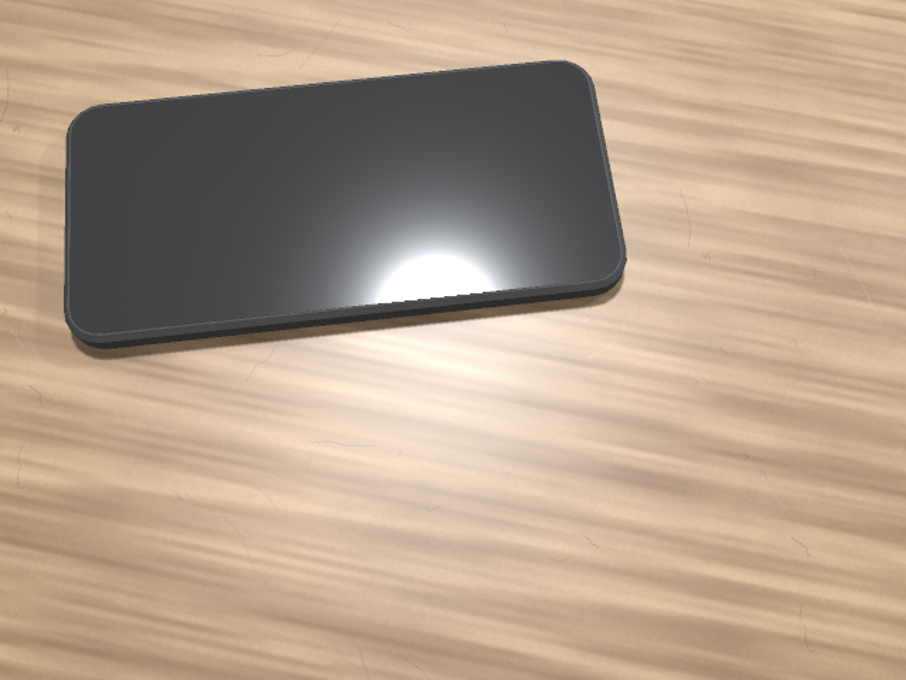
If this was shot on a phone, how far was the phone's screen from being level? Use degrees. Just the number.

20

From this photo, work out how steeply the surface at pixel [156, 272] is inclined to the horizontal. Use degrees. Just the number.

0

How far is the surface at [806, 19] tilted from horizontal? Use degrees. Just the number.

0

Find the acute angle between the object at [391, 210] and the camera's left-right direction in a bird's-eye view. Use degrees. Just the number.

7

